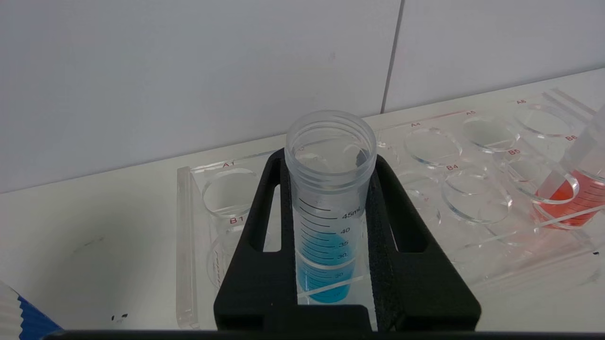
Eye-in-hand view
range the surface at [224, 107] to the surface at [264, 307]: 21.3 centimetres
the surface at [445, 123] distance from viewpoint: 30.0 centimetres
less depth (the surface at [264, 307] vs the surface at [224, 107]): the surface at [264, 307]
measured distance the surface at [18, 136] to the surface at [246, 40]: 18.3 centimetres
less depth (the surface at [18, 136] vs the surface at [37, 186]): the surface at [18, 136]
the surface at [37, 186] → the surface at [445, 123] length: 37.5 centimetres
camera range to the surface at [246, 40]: 21.9 centimetres
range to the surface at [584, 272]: 19.7 centimetres
